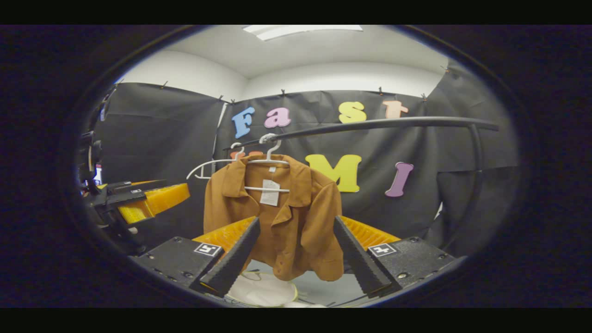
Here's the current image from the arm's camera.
Prompt: The spot at pixel (x=311, y=206) — depth? No need to be exact.
Response: Approx. 388 millimetres.

Prompt: what is distance between the spot at pixel (x=311, y=206) and the spot at pixel (x=299, y=267)
No need to be exact.
Response: Approx. 307 millimetres.

Prompt: Please estimate how far the spot at pixel (x=300, y=237) lies from the spot at pixel (x=264, y=178). No need to be exact.
Response: Approx. 237 millimetres.

